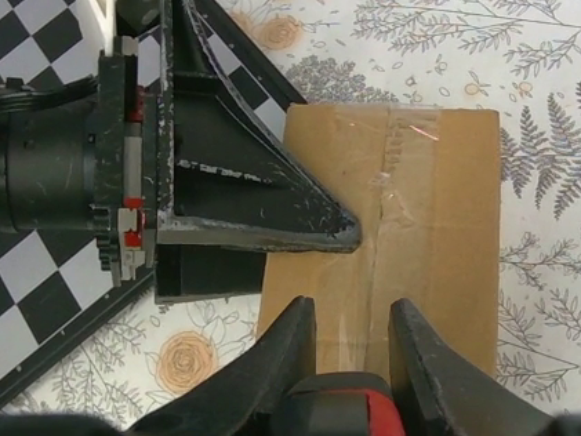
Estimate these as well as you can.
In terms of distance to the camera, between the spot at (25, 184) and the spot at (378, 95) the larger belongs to the spot at (378, 95).
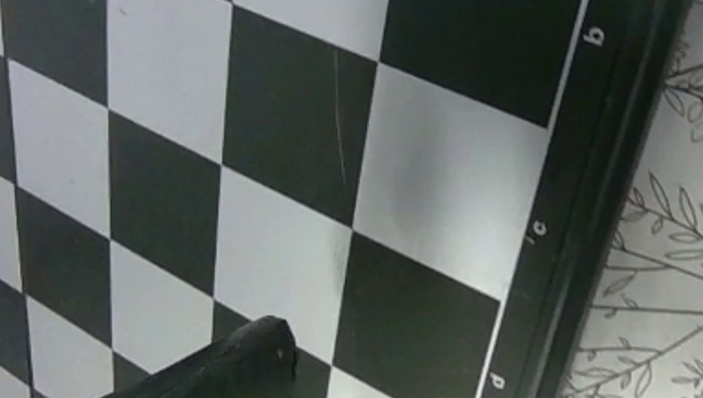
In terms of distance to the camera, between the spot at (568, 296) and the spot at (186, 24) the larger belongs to the spot at (186, 24).
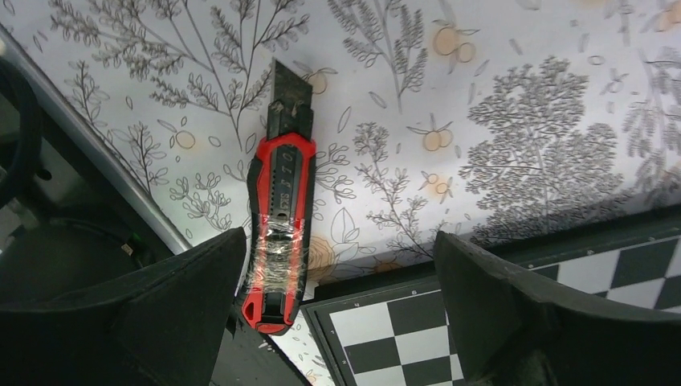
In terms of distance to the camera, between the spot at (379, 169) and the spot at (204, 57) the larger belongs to the spot at (379, 169).
